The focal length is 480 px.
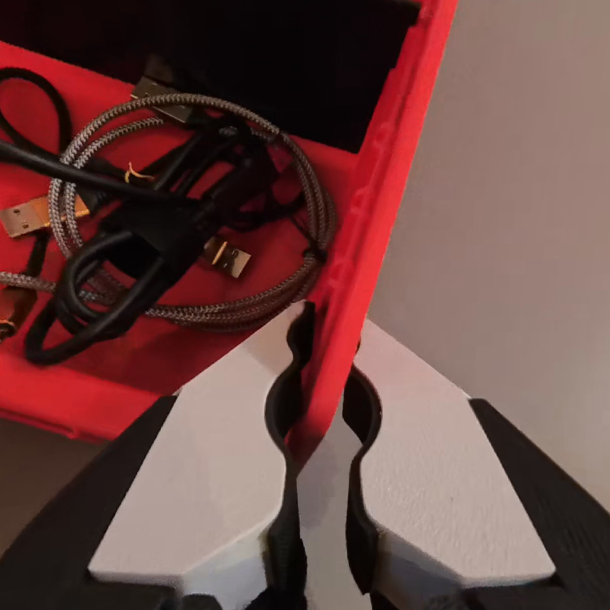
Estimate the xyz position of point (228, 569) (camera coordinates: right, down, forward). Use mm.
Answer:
(-10, 37, 64)

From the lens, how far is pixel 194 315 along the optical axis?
0.185 meters

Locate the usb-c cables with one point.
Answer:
(151,224)

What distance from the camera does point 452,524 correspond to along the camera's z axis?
0.067 meters

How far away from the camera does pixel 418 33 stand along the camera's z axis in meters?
0.148

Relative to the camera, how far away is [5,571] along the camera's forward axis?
0.064m

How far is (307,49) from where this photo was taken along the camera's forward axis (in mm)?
179

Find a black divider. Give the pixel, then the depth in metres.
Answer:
(137, 2), 0.187 metres

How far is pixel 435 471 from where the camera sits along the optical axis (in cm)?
7.6

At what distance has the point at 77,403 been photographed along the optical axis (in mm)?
138

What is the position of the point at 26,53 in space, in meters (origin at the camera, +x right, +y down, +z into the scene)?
(-0.125, -0.112, 0.235)

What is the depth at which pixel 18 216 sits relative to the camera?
0.201 metres

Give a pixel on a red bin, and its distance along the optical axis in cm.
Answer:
(378, 211), 11.1 cm

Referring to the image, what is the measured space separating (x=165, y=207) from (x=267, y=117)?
68 millimetres
